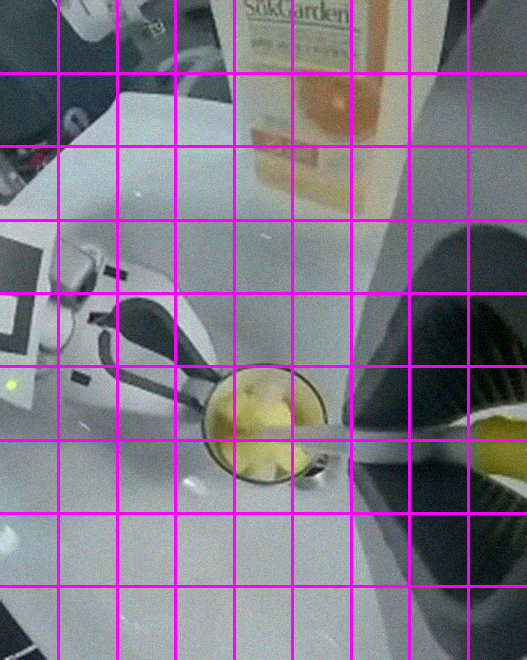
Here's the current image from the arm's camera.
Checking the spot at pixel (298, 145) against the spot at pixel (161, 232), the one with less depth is the spot at pixel (298, 145).
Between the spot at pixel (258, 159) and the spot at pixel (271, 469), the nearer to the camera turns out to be the spot at pixel (271, 469).
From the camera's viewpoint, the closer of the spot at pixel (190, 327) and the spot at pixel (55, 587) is the spot at pixel (55, 587).
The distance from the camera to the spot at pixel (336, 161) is 0.193 metres.
